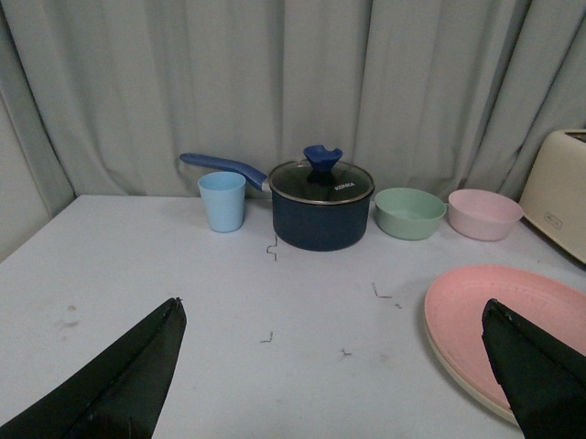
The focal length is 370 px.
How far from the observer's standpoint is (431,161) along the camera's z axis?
66.3 cm

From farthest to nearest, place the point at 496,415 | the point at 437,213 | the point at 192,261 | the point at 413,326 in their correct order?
the point at 437,213 → the point at 192,261 → the point at 413,326 → the point at 496,415

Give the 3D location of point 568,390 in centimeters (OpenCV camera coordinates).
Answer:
(5.5, 3.3, 7.3)

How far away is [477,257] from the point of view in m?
0.57

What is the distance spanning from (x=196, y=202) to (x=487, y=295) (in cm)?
52.2

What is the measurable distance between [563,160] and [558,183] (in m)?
0.04

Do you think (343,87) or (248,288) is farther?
(343,87)

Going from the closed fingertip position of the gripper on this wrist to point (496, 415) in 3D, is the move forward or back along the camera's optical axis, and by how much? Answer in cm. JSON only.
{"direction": "forward", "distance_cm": 23.9}

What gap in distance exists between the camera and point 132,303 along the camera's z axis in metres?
0.47

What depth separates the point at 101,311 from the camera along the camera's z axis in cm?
45.9

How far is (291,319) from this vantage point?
451mm

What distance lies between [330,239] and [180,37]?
0.38 meters

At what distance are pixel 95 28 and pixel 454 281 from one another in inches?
24.57

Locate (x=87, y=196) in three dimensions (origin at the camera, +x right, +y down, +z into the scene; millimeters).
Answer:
(-410, -58, 726)

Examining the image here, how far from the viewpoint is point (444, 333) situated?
0.41 metres

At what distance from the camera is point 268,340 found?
0.42 metres

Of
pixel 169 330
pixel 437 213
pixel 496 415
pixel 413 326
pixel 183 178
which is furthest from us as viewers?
pixel 183 178

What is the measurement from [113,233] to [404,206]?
51.5cm

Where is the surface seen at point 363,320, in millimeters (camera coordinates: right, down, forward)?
(87, 118, 450)

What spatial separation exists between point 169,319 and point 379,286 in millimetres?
446

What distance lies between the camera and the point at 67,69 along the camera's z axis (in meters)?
0.56

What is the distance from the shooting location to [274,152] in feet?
2.13

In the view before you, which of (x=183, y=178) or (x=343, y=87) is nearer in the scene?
(x=343, y=87)

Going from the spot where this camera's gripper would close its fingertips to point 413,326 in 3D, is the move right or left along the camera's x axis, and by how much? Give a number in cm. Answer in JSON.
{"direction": "right", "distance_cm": 13.7}

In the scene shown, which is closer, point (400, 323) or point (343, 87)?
point (400, 323)

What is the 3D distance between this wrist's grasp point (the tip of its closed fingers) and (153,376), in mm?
47

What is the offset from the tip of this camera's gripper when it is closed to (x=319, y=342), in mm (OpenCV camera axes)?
(22, 114, 318)
